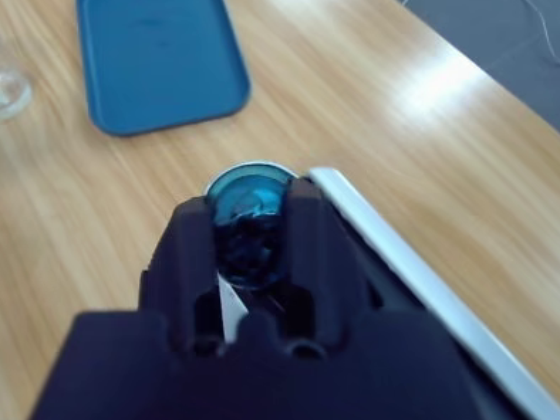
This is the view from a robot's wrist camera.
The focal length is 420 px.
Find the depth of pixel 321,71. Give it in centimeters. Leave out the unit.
47.7

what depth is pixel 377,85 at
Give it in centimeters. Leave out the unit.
47.3

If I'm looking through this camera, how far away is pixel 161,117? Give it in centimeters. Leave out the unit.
43.3

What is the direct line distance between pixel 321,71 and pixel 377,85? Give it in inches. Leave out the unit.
2.5

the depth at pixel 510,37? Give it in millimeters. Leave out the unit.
1629

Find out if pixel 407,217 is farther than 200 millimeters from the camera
yes

